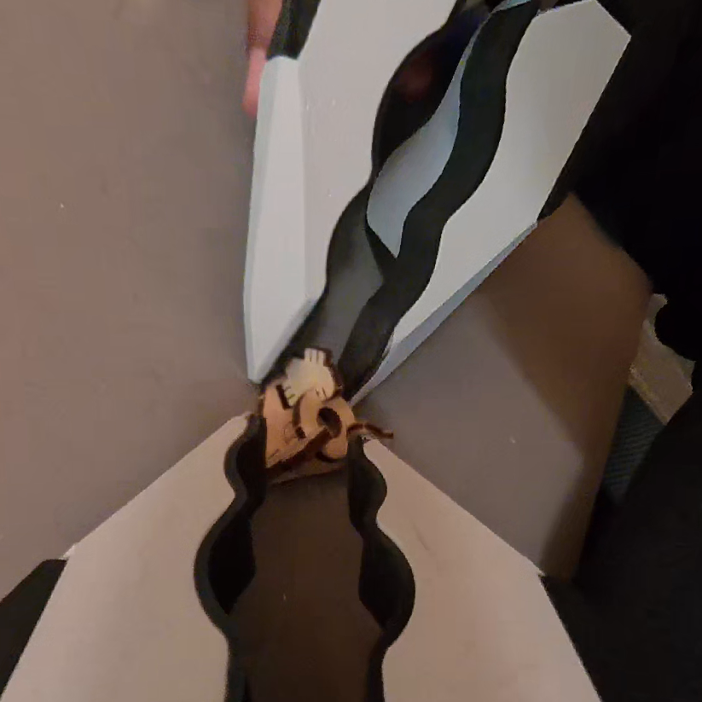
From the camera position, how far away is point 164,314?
157mm

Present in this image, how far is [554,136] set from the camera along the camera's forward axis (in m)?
0.169

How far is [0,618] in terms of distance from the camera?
0.258ft

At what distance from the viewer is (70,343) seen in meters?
0.139

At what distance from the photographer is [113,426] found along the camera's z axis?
0.137 meters
